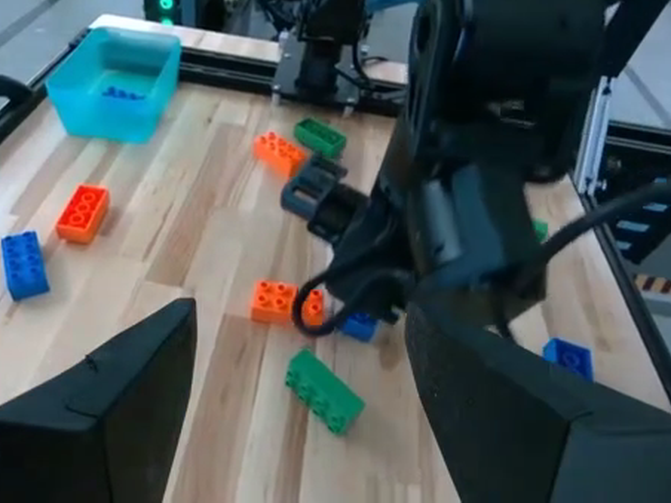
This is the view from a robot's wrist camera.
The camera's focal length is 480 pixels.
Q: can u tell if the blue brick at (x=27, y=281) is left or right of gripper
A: Left.
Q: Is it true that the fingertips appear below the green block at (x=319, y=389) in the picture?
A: No.
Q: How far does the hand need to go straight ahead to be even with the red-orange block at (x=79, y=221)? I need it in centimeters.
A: About 35.0 centimeters.
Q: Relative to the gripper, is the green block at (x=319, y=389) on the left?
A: No.
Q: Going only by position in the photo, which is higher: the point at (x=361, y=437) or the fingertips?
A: The fingertips.
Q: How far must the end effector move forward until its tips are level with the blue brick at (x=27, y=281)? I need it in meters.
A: About 0.284 meters.
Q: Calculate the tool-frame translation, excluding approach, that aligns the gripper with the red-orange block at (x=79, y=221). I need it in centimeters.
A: 19.3 centimeters to the left, then 8.8 centimeters down.
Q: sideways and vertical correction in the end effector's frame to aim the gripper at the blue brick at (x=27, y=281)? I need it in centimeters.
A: 22.0 centimeters to the left, then 12.1 centimeters down.
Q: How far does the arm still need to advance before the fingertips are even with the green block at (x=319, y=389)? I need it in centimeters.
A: About 20.8 centimeters.
